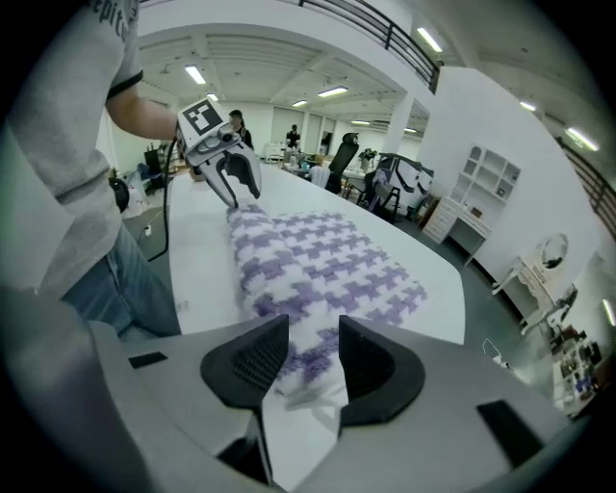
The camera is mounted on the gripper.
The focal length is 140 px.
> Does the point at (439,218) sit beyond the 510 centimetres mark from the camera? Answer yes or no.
no
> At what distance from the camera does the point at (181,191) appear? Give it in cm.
47 centimetres
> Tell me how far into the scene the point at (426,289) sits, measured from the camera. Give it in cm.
26 centimetres
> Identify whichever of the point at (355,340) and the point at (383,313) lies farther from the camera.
the point at (383,313)
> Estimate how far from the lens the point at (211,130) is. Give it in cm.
17 centimetres
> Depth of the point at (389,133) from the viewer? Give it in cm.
318 centimetres
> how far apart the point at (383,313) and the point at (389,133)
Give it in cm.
493 centimetres
